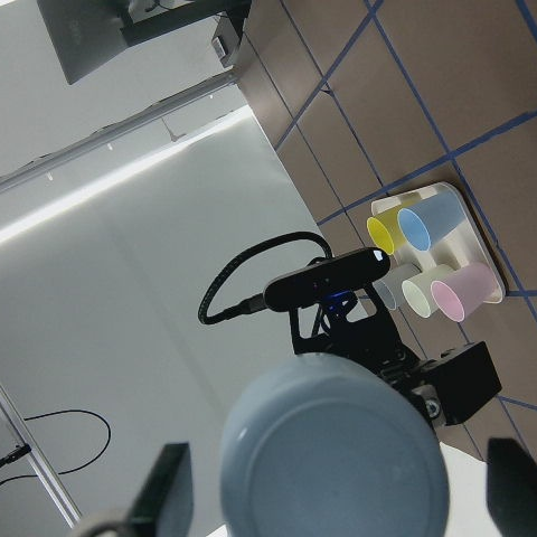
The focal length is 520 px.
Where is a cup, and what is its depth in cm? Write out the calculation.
Pixel: (463, 290)
Opposite edges: (440, 307), (487, 266)
Size in pixels = sqrt((487 - 440)^2 + (307 - 266)^2) = 62 px
Physical size ≈ 10.2 cm
Distance = focal length * physical size / size in pixels = 520 * 10.2 / 62 = 85.5 cm
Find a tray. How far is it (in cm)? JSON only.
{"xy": [463, 246], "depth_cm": 86.8}
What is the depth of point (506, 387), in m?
0.997
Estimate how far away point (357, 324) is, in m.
0.324
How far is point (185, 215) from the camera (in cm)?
249.2
